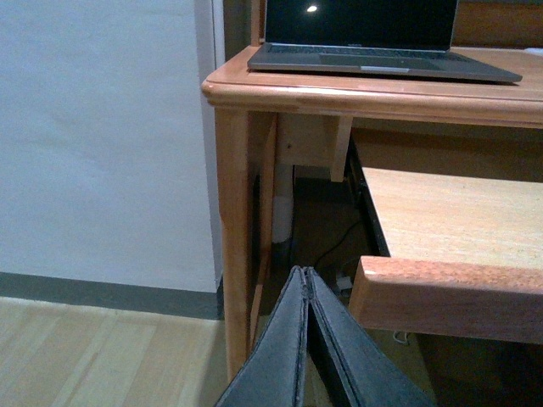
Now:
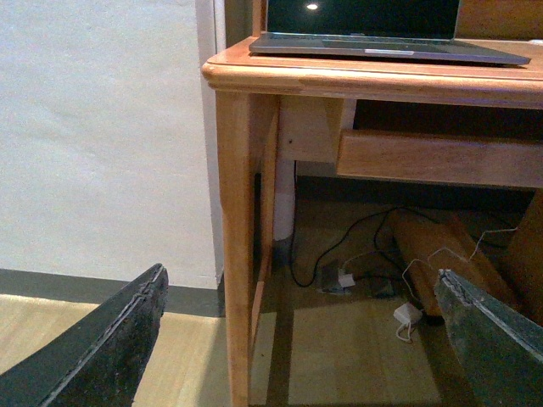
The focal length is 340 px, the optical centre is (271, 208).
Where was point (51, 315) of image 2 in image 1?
[51, 317]
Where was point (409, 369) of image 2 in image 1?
[405, 371]
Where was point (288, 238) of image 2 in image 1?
[287, 241]
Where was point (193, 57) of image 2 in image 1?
[192, 66]
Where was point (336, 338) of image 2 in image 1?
hidden
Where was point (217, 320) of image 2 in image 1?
[216, 322]
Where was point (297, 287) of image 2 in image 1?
hidden
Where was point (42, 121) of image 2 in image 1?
[42, 128]
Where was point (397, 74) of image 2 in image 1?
[392, 93]
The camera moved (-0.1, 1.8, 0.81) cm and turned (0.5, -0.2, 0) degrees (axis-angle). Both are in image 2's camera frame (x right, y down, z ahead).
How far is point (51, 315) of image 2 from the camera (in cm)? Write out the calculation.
Same point in image 1: (51, 317)
Lens distortion: small
Corrected for the turn = (51, 317) rotated by (-0.5, 0.2, 0) degrees = (52, 320)
Disparity in y = 320 - 315 = 5 px, too small to triangulate
Estimated depth ≈ 94.4 cm
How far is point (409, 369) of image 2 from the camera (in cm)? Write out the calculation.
Same point in image 1: (405, 371)
Lens distortion: small
Corrected for the turn = (405, 371) rotated by (-0.5, 0.2, 0) degrees = (407, 375)
Disparity in y = 375 - 369 = 6 px, too small to triangulate
Estimated depth ≈ 85.2 cm
